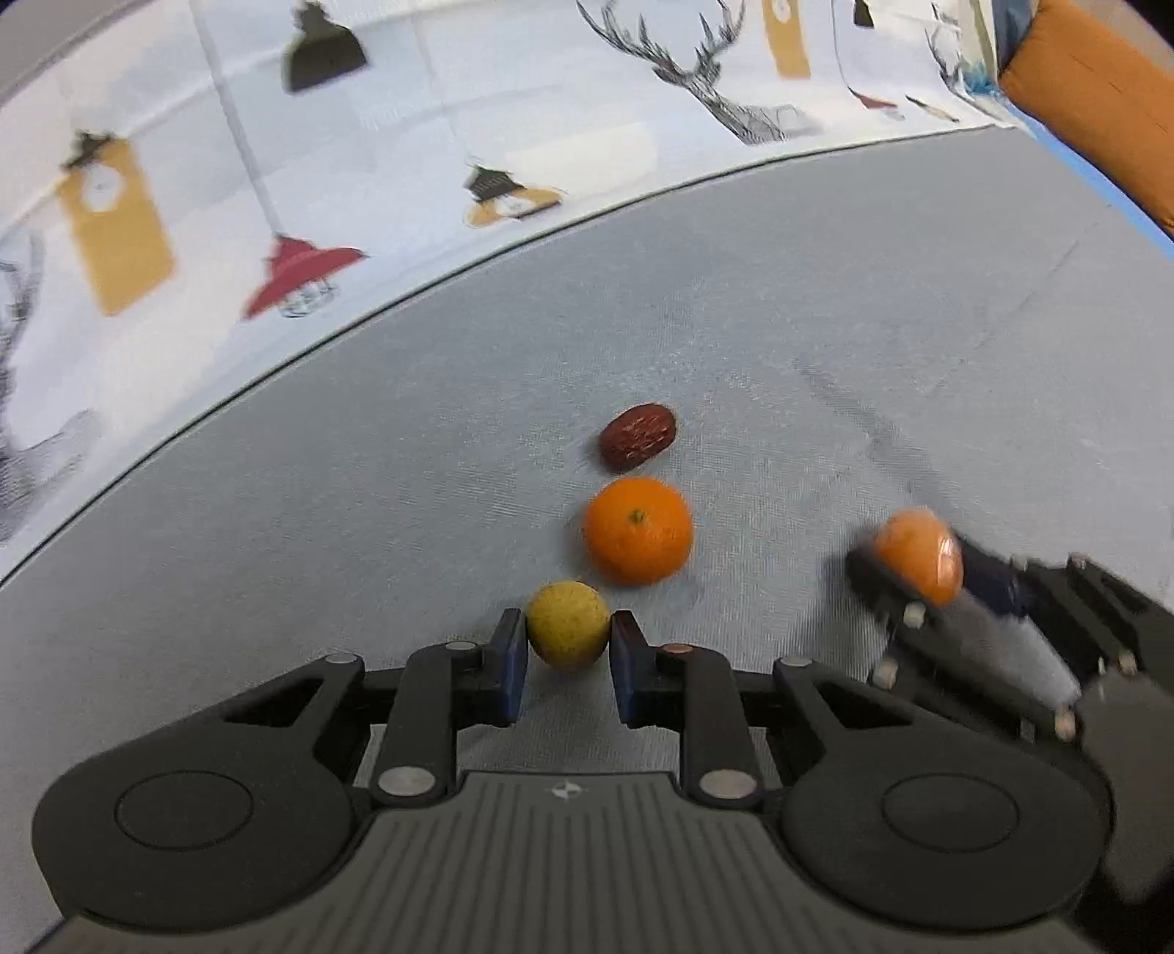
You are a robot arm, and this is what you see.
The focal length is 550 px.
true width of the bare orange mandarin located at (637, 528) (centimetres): 3.5
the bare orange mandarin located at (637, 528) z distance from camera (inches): 6.7
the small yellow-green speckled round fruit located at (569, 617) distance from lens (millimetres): 142
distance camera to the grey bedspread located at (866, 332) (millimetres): 246
